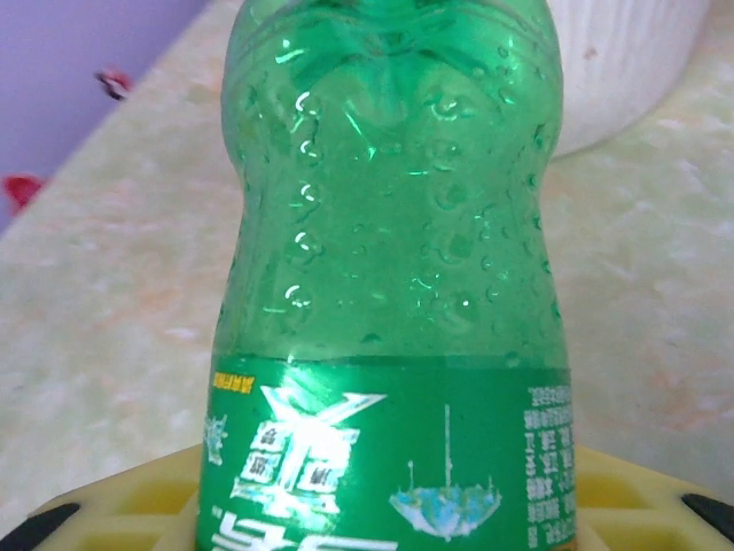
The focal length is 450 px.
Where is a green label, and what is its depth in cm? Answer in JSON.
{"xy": [375, 456], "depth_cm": 4.7}
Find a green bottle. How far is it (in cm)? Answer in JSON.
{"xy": [388, 413], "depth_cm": 4.8}
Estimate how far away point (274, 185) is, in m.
0.064
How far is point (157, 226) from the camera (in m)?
0.378
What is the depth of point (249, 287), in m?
0.062
